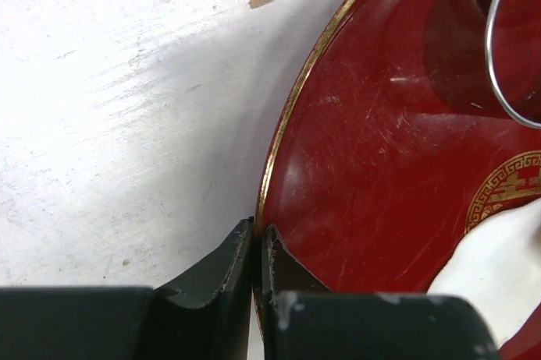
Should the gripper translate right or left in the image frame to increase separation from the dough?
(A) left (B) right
(A)
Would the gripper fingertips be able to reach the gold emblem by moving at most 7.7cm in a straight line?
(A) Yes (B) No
(B)
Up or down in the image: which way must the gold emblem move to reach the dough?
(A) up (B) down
(B)
